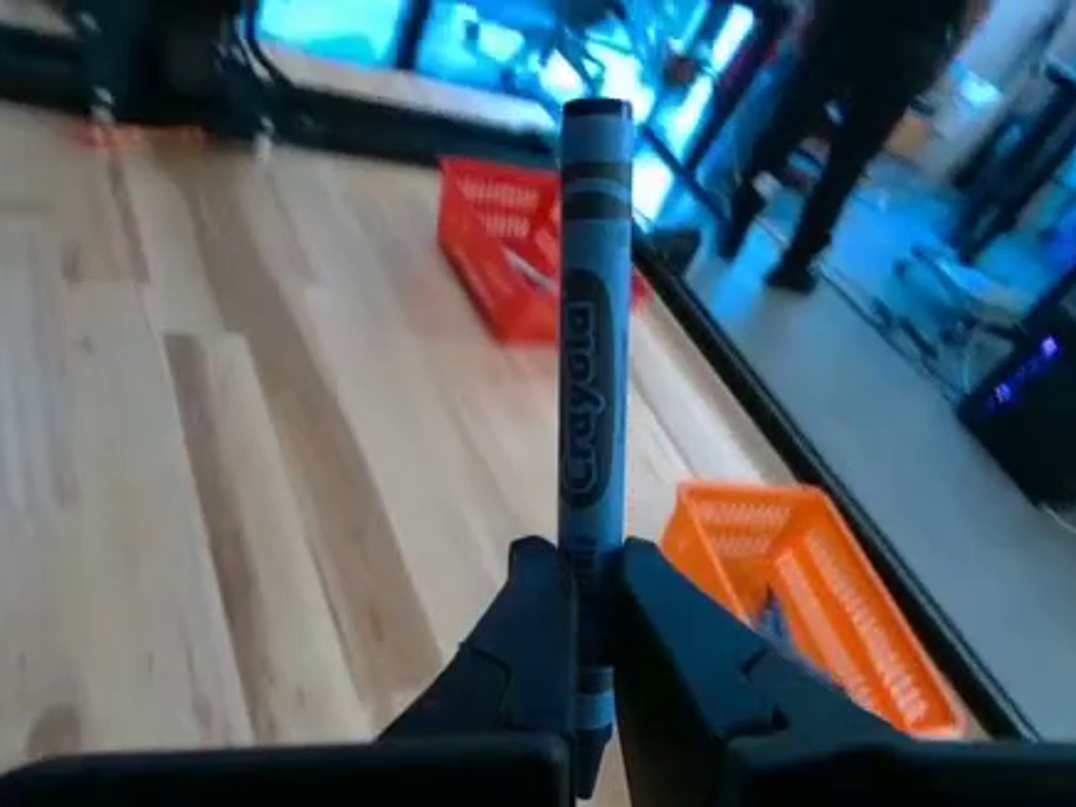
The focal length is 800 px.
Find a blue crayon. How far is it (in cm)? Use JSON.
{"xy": [595, 134], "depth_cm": 9.5}
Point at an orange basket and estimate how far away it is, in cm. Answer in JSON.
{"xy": [758, 541], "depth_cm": 47.9}
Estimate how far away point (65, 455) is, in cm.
35.6
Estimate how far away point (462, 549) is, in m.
0.413
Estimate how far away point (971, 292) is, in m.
3.430
